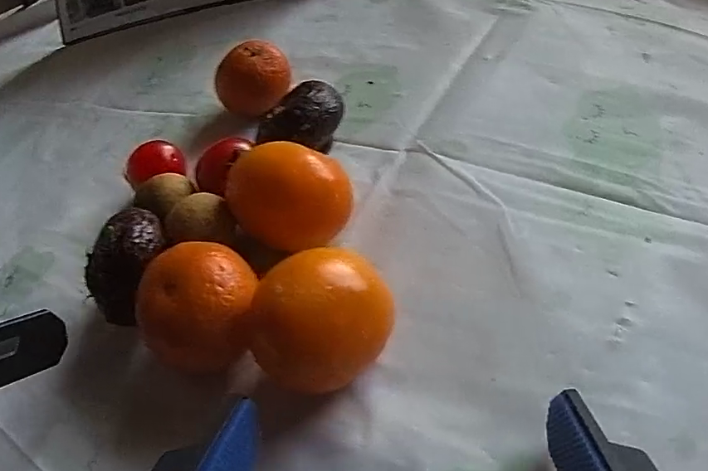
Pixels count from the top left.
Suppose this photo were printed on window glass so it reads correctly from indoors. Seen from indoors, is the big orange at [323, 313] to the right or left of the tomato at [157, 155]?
Right
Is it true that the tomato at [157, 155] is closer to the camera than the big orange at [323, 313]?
No
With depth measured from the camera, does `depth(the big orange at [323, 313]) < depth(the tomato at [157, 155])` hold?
Yes
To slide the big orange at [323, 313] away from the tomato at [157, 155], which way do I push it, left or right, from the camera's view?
Right
